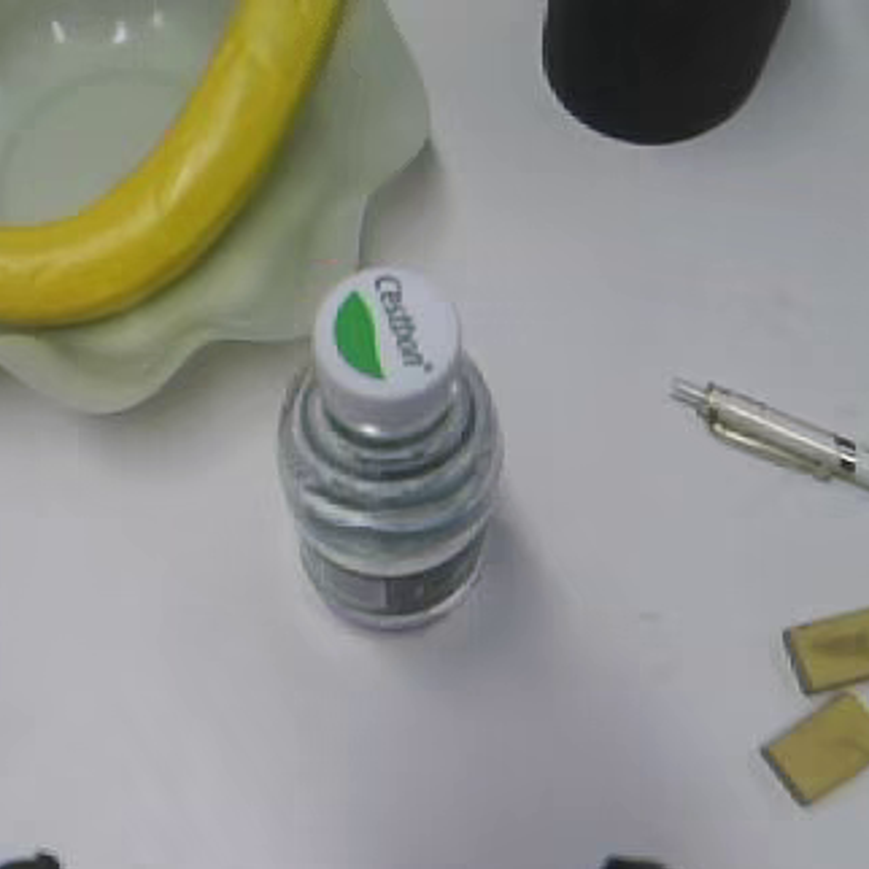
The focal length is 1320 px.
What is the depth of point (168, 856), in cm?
42.5
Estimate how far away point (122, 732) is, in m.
0.44
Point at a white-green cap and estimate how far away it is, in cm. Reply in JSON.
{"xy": [387, 338], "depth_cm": 27.8}
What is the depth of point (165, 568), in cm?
44.7
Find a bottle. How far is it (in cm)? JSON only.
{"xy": [392, 452], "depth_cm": 30.7}
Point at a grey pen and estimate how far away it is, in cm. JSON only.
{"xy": [740, 419], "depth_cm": 43.5}
